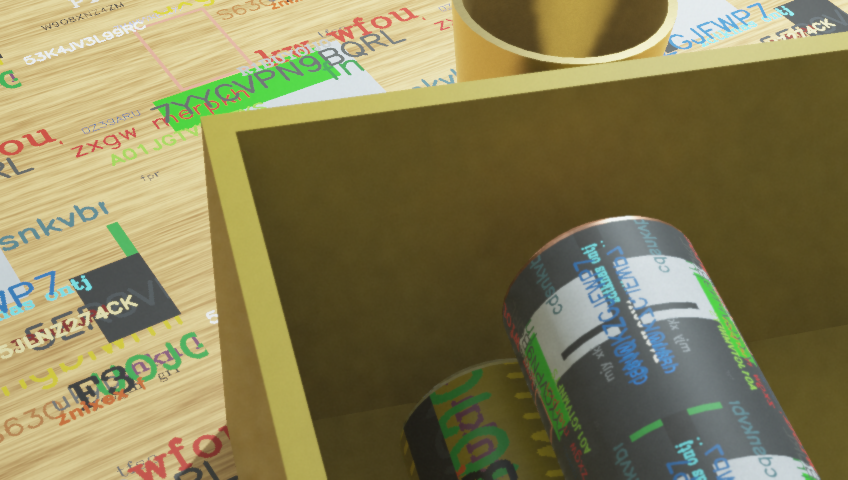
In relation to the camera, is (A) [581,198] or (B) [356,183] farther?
(A) [581,198]

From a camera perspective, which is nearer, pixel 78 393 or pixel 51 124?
pixel 78 393

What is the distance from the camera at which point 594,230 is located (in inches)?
13.83

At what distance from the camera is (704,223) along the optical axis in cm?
41.7

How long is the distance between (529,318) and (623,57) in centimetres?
10.8

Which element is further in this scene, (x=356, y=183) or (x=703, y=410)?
(x=356, y=183)

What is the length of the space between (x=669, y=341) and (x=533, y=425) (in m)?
0.056

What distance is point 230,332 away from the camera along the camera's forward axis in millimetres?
362

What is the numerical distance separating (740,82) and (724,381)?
9.8 centimetres

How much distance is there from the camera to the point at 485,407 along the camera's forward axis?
1.224ft

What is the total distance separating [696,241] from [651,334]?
101 mm

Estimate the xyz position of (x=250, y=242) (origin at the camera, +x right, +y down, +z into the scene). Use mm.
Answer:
(-39, 1, 321)

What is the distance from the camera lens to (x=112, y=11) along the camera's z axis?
584 mm

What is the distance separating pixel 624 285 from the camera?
33.8 cm

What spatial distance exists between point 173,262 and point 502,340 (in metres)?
0.122

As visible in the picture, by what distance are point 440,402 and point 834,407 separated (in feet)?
0.460

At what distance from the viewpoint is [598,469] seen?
1.045 feet

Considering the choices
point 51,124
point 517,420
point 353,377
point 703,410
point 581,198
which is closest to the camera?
point 703,410

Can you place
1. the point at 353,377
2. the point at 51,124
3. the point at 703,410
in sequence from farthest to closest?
the point at 51,124, the point at 353,377, the point at 703,410

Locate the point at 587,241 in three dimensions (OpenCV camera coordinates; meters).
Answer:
(0.040, 0.000, 0.350)

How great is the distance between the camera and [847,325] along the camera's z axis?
471 millimetres

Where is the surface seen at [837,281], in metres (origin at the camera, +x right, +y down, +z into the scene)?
(0.131, 0.013, 0.454)

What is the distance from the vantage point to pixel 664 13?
44.8 cm
